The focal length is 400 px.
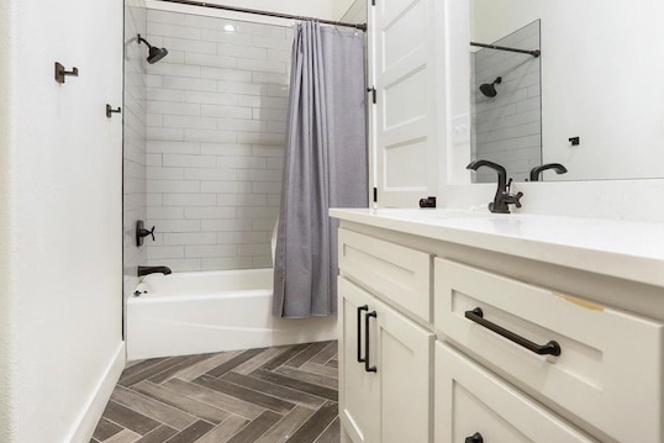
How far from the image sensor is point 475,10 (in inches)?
60.2

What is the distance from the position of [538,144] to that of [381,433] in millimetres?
990

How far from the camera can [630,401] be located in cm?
44

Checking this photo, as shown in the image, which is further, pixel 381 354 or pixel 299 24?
pixel 299 24

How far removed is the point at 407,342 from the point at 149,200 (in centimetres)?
252

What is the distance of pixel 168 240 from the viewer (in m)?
2.96

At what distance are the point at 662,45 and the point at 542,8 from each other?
0.44 m

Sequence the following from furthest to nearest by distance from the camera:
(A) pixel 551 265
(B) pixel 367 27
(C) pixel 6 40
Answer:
(B) pixel 367 27
(C) pixel 6 40
(A) pixel 551 265

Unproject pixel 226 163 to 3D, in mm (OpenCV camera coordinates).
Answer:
(-807, -447, 3083)

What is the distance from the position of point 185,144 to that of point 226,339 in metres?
1.47

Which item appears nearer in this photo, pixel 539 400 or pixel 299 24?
pixel 539 400

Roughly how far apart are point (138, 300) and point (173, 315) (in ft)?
0.67

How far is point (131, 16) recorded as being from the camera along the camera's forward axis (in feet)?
7.77

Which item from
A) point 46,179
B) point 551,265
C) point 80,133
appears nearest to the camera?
point 551,265

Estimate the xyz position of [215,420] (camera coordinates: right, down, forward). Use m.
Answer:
(-0.48, 0.82, 1.69)

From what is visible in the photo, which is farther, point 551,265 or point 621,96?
point 621,96

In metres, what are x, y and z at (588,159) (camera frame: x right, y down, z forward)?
(0.71, -0.17, 1.10)

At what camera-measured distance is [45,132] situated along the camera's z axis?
114 cm

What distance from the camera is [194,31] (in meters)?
2.97

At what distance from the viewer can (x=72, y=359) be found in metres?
1.40

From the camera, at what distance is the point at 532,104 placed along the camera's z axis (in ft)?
4.27

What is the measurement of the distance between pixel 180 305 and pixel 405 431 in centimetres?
174

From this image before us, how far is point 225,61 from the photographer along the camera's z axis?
305cm
